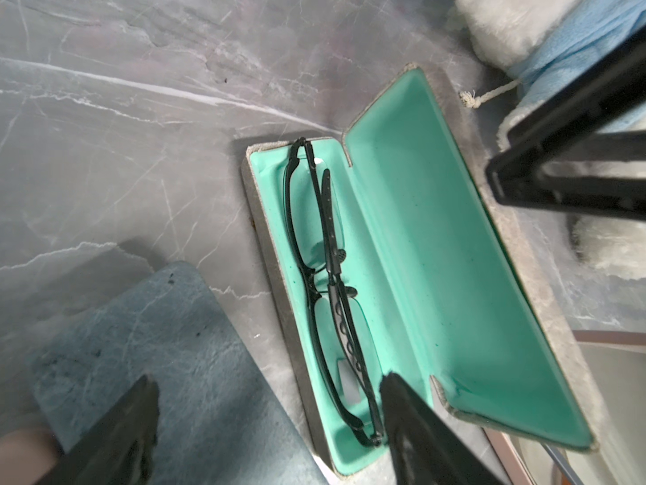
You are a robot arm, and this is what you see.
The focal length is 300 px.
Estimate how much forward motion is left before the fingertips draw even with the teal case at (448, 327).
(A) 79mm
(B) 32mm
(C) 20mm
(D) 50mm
(D) 50mm
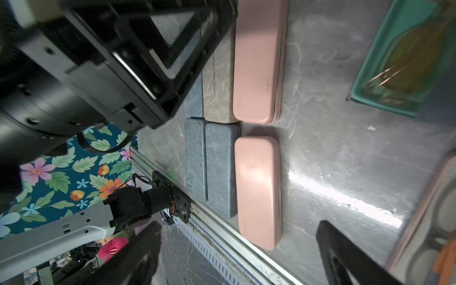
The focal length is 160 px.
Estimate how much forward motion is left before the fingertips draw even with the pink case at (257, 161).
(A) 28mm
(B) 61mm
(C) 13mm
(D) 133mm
(D) 133mm
